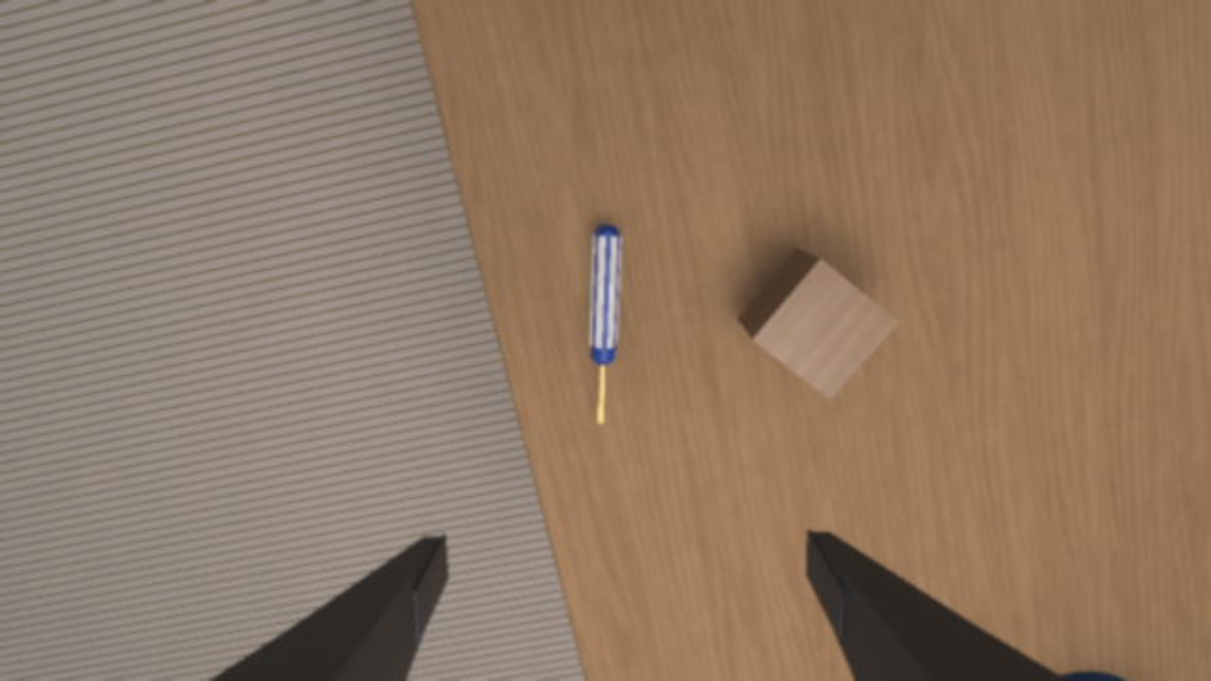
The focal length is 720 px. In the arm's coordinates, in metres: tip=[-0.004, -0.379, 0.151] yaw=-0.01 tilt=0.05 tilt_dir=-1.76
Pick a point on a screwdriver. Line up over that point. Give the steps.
Screwdriver: pixel (604, 303)
Where the gripper would land: (626, 333)
Error right in the picture ≈ -0.010 m
Error up in the picture ≈ 0.018 m
Picture right, in the arm's axes = (cos(yaw), sin(yaw)) = (cos(-0.01), sin(-0.01)) = (1.000, -0.010)
Picture up, in the arm's axes = (-sin(yaw), cos(yaw)) = (0.010, 1.000)
Move = error right × picture right + error up × picture up = -0.010 × (1.000, -0.010) + 0.018 × (0.010, 1.000) = (-0.010, 0.018) m
New position = tip + move = (-0.004, -0.379) + (-0.010, 0.018) = (-0.014, -0.361) m
Length of the move = √((-0.010)² + 0.018²) = 0.021 m
Lined up already (within 0.02 m)? 0.021 ≥ 0.02, so no
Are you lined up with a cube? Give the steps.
Cube: pixel (816, 322)
Where the gripper would land: (626, 333)
Error right in the picture ≈ 0.084 m
Error up in the picture ≈ 0.014 m
Picture right, in the arm's axes = (cos(yaw), sin(yaw)) = (cos(-0.01), sin(-0.01)) = (1.000, -0.010)
Picture up, in the arm's axes = (-sin(yaw), cos(yaw)) = (0.010, 1.000)
Move = error right × picture right + error up × picture up = 0.084 × (1.000, -0.010) + 0.014 × (0.010, 1.000) = (0.084, 0.013) m
New position = tip + move = (-0.004, -0.379) + (0.084, 0.013) = (0.080, -0.366) m
Length of the move = √(0.084² + 0.013²) = 0.085 m
Lined up (within 0.02 m)? 0.085 ≥ 0.02, so no
